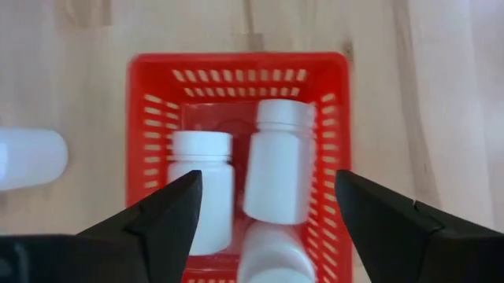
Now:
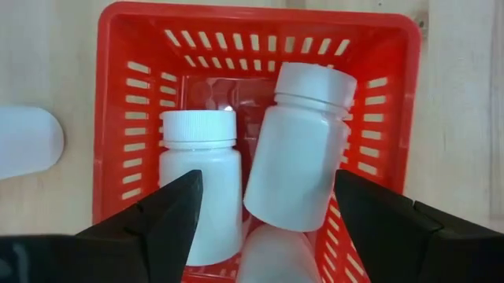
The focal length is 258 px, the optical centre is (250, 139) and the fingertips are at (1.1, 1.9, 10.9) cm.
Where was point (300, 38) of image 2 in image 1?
[271, 70]
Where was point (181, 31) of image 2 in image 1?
[185, 70]
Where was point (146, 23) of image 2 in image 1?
[160, 66]
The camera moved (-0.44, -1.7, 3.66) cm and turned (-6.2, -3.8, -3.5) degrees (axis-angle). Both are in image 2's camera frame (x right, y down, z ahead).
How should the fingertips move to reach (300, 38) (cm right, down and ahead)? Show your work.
Match in image 1: (271, 70)
Lens distortion: small
With the camera's turn undone = (271, 70) rotated by (6.2, 3.8, 3.5) degrees = (295, 40)
Parallax in x = 295 − 300 = -5 px, too small to triangulate
Depth ≈ 9.9 cm
Right of the camera = (x − centre x) × depth ÷ focal length = (300 − 250) × 9.9 ÷ 258 = 1.9 cm
Down from the camera = (y − centre y) × depth ÷ focal length = (38 − 139) × 9.9 ÷ 258 = -3.9 cm
Offset = (right, down, depth) − fingertips = (1.9, -3.9, 9.9) − (1.1, 1.9, 10.9) = (0.8, -5.8, -1.0) cm
Between the fingers? no
